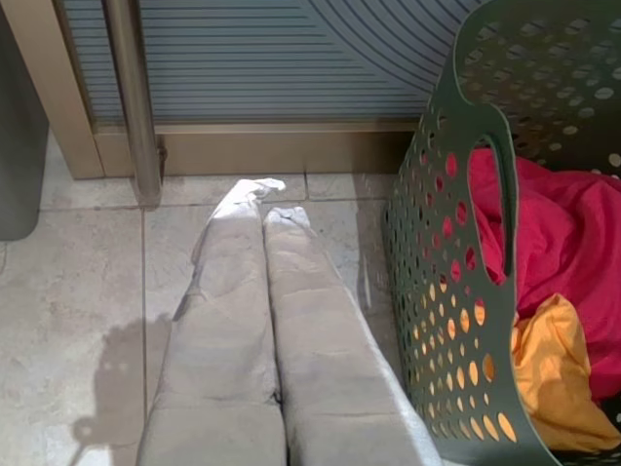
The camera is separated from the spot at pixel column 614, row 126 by twenty-seven inches.
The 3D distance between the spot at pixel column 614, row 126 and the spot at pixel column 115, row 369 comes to twenty-three inches.
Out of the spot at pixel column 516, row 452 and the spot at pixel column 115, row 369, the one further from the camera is the spot at pixel column 115, row 369.
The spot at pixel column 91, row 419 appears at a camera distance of twenty-seven inches.
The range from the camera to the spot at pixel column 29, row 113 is twenty-seven inches.
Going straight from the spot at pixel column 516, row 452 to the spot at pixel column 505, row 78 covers thirteen inches.
